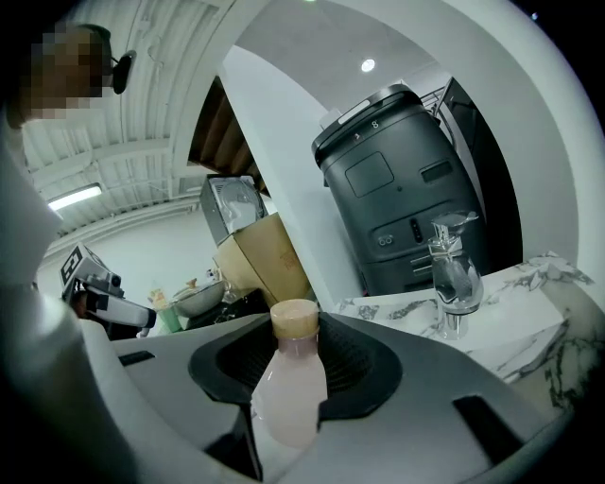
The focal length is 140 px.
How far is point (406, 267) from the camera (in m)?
0.47
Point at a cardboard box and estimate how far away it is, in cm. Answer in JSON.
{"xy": [269, 256], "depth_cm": 65.0}
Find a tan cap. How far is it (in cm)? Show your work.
Location: (295, 320)
Opposite edges: (271, 320), (318, 317)
Size in pixels = √((318 − 271)² + (320 − 317)²) = 47 px
True size ≈ 3.2 cm
Distance from the camera = focal length × true size / size in pixels = 140 × 3.2 / 47 = 9.5 cm
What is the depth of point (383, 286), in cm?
55.6
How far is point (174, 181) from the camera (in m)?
1.72
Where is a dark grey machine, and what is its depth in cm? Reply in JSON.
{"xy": [397, 190], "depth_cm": 43.1}
